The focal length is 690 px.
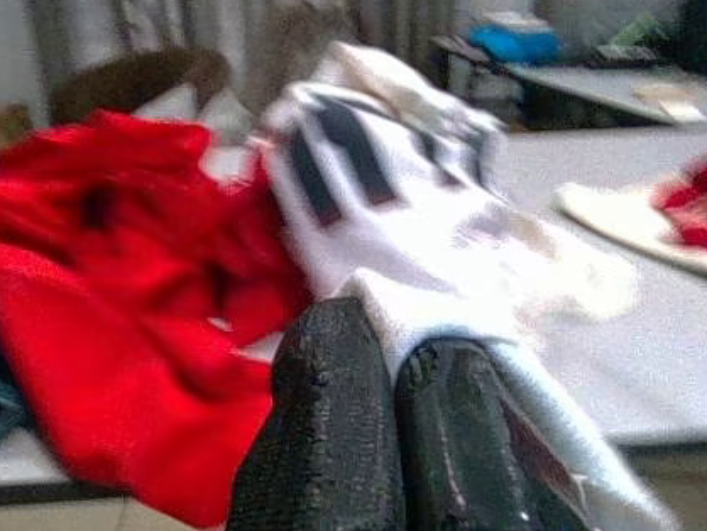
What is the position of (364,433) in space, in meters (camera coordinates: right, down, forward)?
(0.001, 0.016, 0.065)

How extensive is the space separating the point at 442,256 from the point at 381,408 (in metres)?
0.29

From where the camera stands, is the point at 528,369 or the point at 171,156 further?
the point at 171,156

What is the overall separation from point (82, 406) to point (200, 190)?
154mm

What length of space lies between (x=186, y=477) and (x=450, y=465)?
0.27 meters

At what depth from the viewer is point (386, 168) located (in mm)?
381

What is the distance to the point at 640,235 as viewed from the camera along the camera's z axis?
586 millimetres

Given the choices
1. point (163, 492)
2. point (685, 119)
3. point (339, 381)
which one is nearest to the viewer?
point (339, 381)

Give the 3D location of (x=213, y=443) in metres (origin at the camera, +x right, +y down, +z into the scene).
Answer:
(-0.065, 0.083, 0.317)

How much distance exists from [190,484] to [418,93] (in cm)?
29.3

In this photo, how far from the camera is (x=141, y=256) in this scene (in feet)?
1.33

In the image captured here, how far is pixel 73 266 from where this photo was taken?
0.40m

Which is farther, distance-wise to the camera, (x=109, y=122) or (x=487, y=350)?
(x=109, y=122)

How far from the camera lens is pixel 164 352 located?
362mm

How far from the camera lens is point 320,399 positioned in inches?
2.67

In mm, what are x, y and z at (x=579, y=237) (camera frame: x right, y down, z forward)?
(194, -24, 603)

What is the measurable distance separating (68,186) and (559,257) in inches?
13.04

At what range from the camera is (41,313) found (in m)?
0.35

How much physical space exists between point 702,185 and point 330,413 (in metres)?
0.64

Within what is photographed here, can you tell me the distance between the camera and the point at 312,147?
0.38 m

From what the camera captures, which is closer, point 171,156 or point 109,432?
point 109,432

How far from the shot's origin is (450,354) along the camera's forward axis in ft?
0.26

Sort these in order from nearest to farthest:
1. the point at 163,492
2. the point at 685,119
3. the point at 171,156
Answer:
the point at 163,492, the point at 171,156, the point at 685,119
